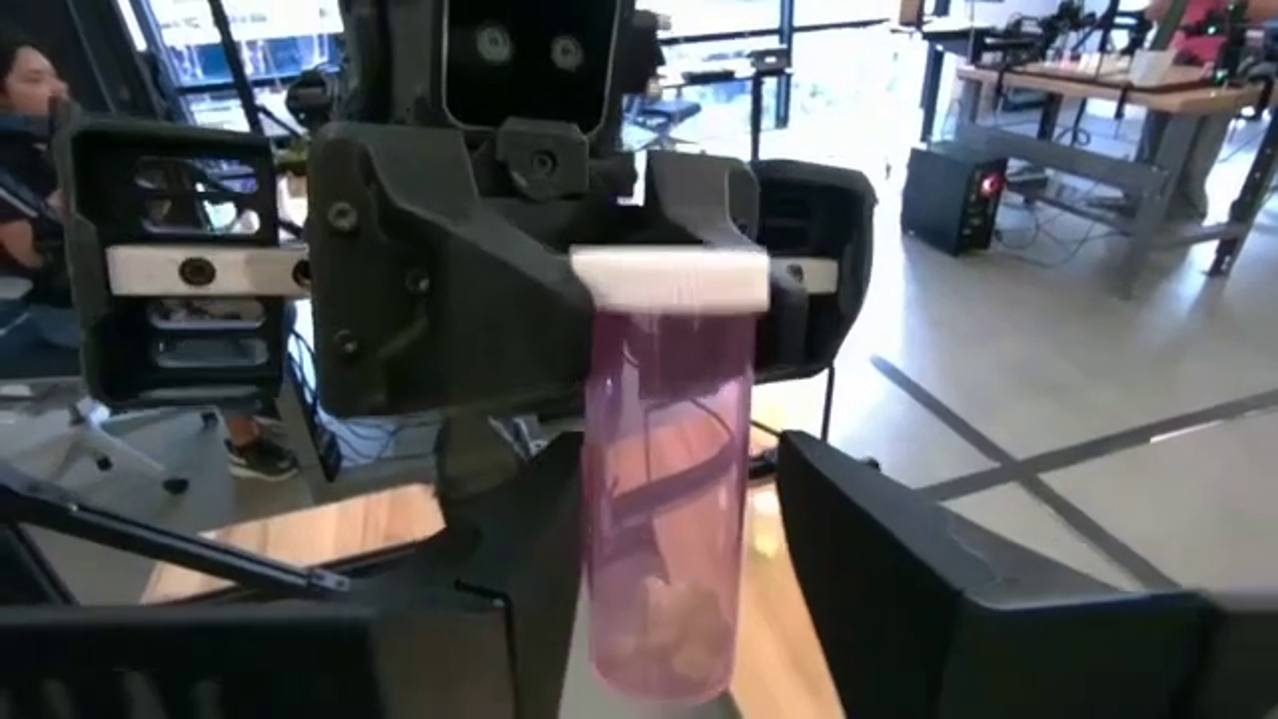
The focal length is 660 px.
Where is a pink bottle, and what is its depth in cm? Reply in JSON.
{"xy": [681, 296], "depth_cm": 8.1}
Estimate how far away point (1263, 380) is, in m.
2.280
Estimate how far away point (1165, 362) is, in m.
2.430
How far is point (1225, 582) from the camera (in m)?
1.587
